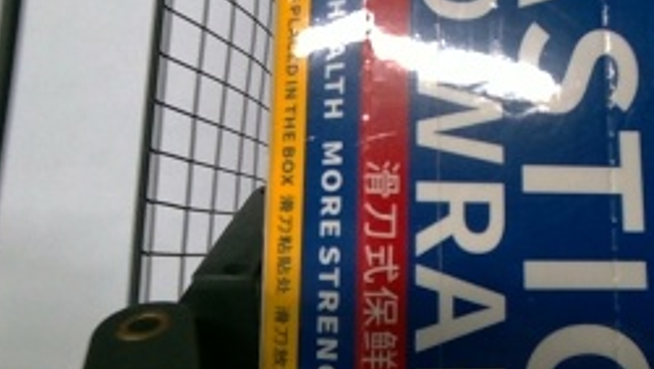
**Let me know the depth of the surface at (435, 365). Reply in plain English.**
The z-distance from the camera to the surface at (435, 365) is 61 mm.

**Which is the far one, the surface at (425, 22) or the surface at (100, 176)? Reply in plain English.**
Of the surface at (425, 22) and the surface at (100, 176), the one farther from the camera is the surface at (100, 176).

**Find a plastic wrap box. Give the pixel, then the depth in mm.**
(511, 187), 59 mm

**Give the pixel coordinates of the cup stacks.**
I don't see any cup stacks in this image.

